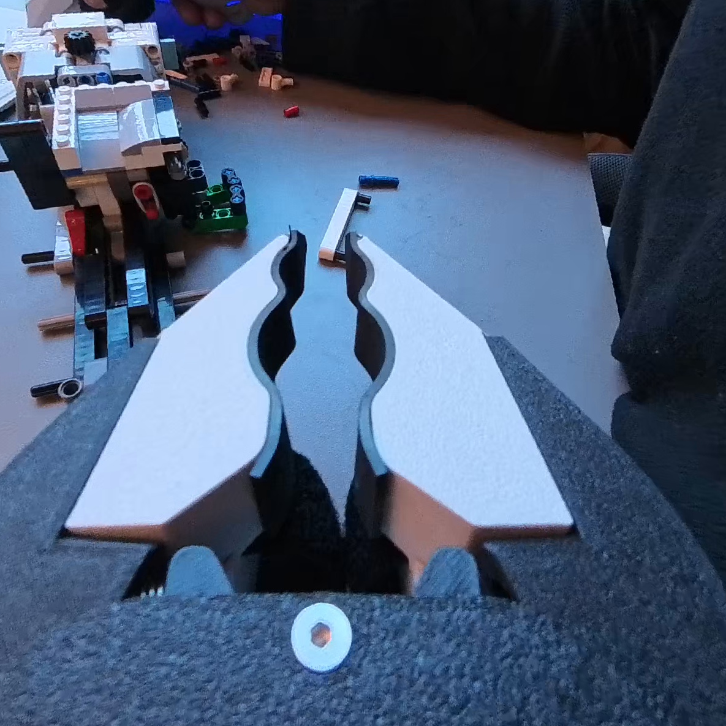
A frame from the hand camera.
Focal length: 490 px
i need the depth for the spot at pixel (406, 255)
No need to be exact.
The camera is 25 centimetres from the spot at pixel (406, 255).

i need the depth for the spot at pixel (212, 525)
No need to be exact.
The camera is 7 centimetres from the spot at pixel (212, 525).

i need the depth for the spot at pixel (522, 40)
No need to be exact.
The camera is 30 centimetres from the spot at pixel (522, 40).

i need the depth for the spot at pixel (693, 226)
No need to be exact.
The camera is 20 centimetres from the spot at pixel (693, 226).

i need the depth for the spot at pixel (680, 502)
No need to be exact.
The camera is 19 centimetres from the spot at pixel (680, 502).

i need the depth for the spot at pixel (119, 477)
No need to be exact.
The camera is 7 centimetres from the spot at pixel (119, 477).

